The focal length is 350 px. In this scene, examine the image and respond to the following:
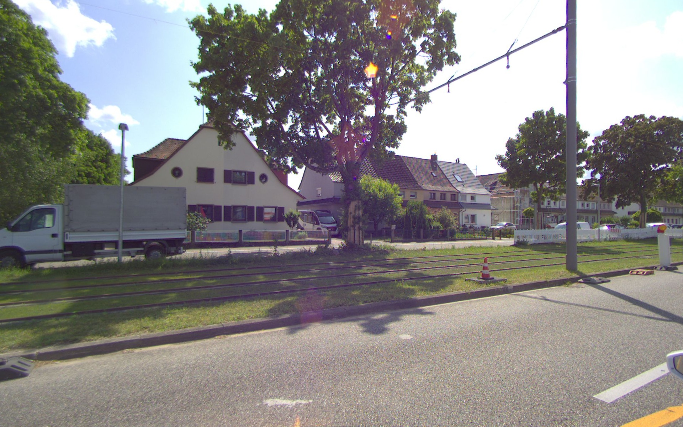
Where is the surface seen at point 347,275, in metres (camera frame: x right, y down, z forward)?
(0.08, 1.60, 9.78)

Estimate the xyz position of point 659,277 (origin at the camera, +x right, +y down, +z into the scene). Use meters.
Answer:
(8.76, 1.62, 9.74)

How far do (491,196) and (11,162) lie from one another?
56.0 m

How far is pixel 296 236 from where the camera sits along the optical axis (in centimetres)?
2460

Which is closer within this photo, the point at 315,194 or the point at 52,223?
the point at 52,223

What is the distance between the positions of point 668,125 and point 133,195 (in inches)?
1808

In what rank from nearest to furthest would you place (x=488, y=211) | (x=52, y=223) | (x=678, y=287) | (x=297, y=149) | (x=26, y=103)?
(x=678, y=287) < (x=26, y=103) < (x=52, y=223) < (x=297, y=149) < (x=488, y=211)

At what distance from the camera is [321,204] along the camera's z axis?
39207 mm

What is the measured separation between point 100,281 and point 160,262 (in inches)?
108

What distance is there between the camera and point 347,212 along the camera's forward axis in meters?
18.0

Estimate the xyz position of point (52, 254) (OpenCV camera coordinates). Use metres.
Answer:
(-9.60, 1.20, 11.52)

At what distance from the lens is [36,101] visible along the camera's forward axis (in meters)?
12.1

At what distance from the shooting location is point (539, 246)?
2069 cm

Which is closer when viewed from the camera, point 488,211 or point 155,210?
point 155,210

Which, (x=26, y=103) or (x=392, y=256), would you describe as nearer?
(x=26, y=103)

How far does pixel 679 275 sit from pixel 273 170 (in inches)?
1011

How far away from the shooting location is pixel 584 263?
11.9 metres

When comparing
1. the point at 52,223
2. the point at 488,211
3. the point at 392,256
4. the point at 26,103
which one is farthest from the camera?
the point at 488,211

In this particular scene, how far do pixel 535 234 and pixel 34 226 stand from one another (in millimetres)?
27416

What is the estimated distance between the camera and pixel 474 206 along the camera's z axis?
49.0m

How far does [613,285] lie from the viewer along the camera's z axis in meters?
8.48

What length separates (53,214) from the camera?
11.6 meters

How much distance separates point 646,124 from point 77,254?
43.7 meters
